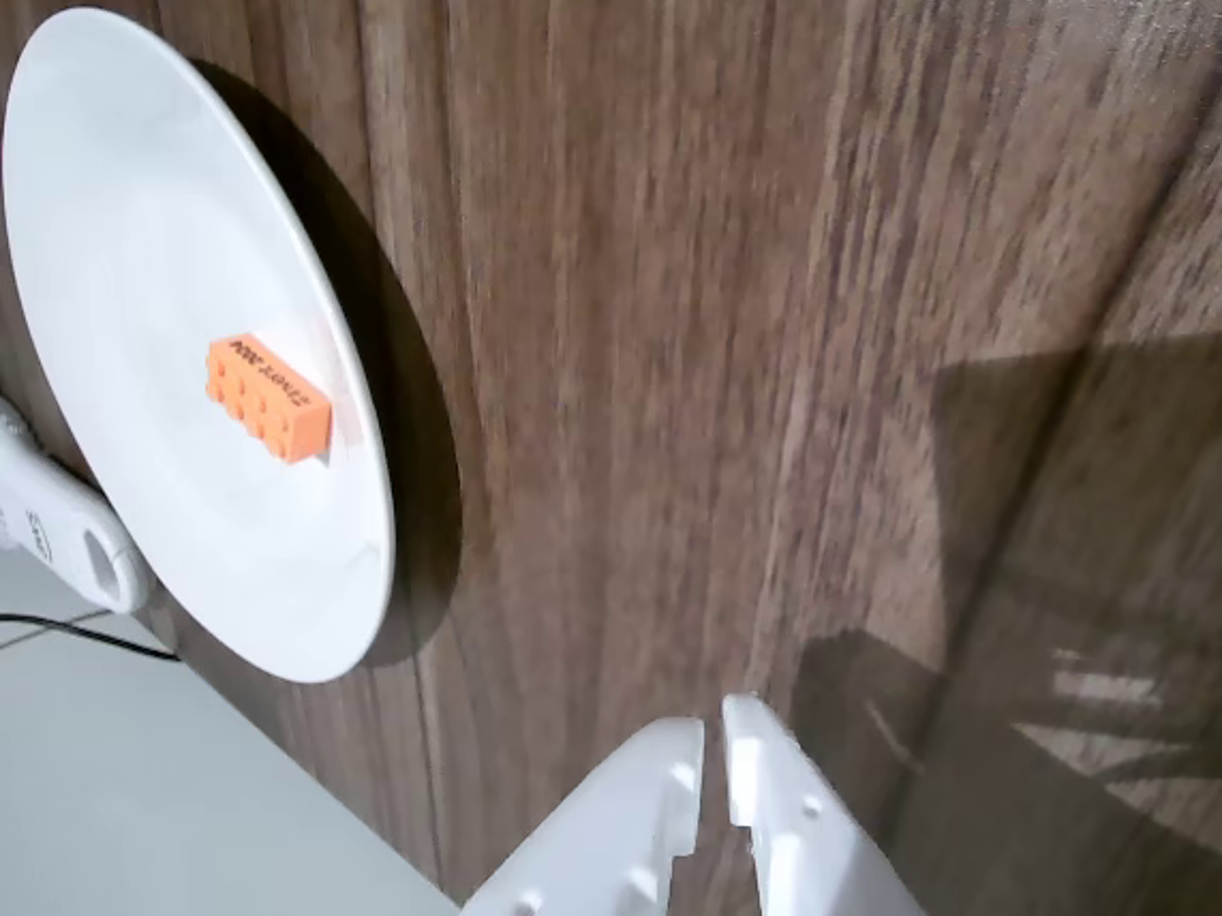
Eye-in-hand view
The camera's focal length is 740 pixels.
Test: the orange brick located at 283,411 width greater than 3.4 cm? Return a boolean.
false

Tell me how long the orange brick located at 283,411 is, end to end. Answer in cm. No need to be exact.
4 cm

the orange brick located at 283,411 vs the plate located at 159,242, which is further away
the plate

